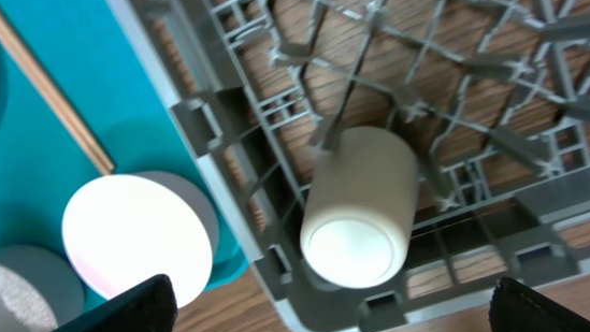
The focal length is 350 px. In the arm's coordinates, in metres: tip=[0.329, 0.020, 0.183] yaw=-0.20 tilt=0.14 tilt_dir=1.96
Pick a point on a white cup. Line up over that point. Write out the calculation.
White cup: at (360, 207)
Where the gripper would land: (346, 173)
Gap right in the image ≈ 0.007 m
Gap up in the image ≈ -0.011 m
Image right, in the arm's axes = (cos(yaw), sin(yaw)) = (cos(-0.20), sin(-0.20)) = (0.980, -0.199)
Image up, in the arm's axes = (-sin(yaw), cos(yaw)) = (0.199, 0.980)
Move = gap right × image right + gap up × image up = 0.007 × (0.980, -0.199) + (-0.011) × (0.199, 0.980) = (0.005, -0.012) m
Goal = tip + move = (0.329, 0.020) + (0.005, -0.012) = (0.334, 0.008) m
Distance to move = √(0.005² + (-0.012)²) = 0.013 m
Lined up to begin with (within 0.02 m)? 0.013 < 0.02, so yes
